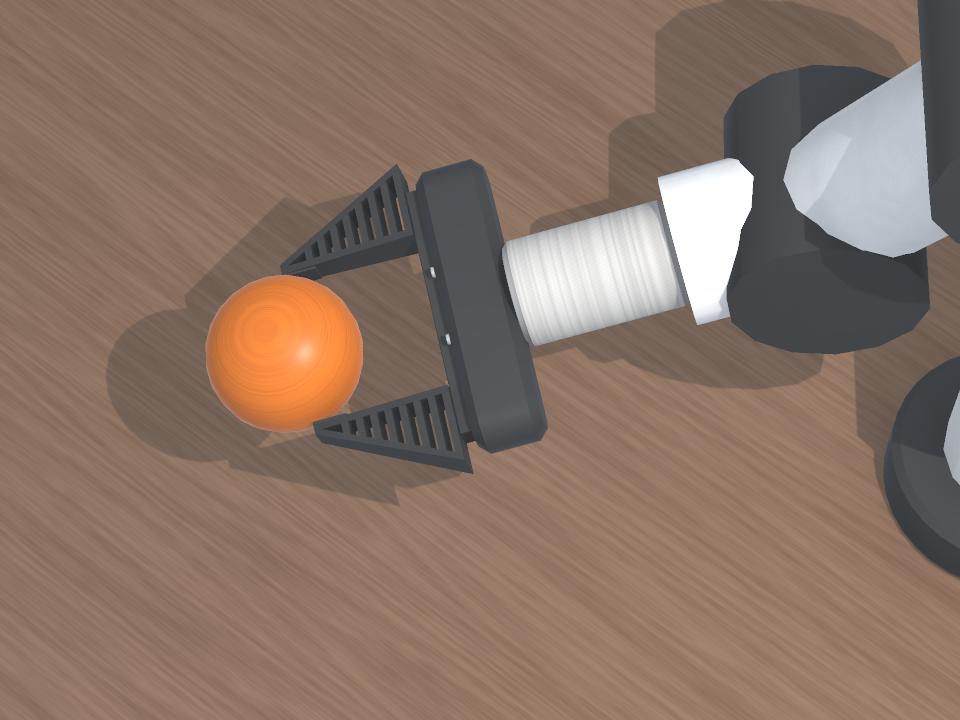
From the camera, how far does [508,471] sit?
1.409 metres

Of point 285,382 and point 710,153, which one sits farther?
point 710,153

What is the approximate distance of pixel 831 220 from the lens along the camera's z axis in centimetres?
122.8

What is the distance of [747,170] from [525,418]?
15.1 centimetres

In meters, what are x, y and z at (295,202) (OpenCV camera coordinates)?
(-0.097, -0.083, 1.485)

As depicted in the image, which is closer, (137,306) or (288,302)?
(288,302)

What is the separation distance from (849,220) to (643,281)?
110mm

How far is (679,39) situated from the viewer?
1545mm

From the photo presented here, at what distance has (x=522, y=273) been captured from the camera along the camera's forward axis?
4.216 feet

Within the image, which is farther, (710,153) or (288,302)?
(710,153)

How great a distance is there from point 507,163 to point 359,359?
0.761 ft

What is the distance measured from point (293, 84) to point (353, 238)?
0.736 ft

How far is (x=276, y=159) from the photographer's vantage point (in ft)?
4.915

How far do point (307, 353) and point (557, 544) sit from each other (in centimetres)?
18.4

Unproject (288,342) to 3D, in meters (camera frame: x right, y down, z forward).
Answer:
(-0.087, -0.008, 1.282)

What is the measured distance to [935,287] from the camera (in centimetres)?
147.0

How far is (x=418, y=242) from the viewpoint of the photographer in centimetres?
131.8

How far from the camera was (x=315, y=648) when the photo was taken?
4.456ft

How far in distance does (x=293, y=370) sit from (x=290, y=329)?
0.019 m

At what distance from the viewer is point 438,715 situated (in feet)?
4.405

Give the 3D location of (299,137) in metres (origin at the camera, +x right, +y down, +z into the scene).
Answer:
(-0.096, -0.119, 1.506)
